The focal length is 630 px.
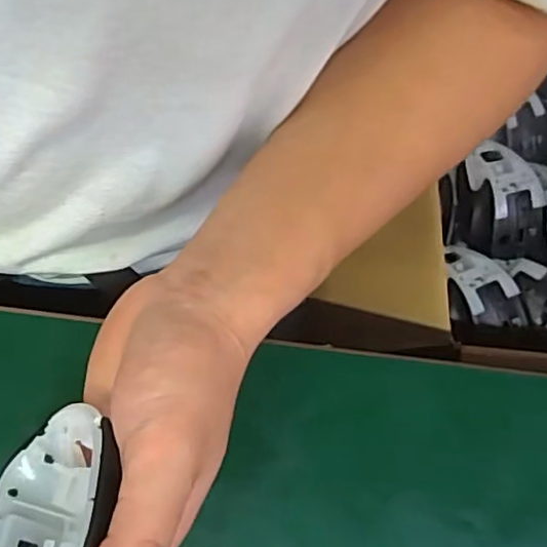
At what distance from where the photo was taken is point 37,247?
13.93 inches

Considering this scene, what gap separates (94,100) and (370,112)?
12.7cm

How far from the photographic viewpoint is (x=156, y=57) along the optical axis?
24.0 cm

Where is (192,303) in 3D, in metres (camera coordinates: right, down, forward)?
(-0.035, 0.012, 0.252)

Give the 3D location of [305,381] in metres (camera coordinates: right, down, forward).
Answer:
(0.014, 0.062, 0.370)

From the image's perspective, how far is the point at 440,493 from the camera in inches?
14.16

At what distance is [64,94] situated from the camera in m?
0.259

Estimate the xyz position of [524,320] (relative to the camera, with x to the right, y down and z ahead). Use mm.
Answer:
(216, 43, 626)

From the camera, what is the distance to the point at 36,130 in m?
0.282

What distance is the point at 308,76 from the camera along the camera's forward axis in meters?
0.300

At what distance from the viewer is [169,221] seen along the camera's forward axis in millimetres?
348

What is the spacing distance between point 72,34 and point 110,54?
16mm

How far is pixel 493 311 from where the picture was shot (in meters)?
0.612

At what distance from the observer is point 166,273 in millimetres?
277
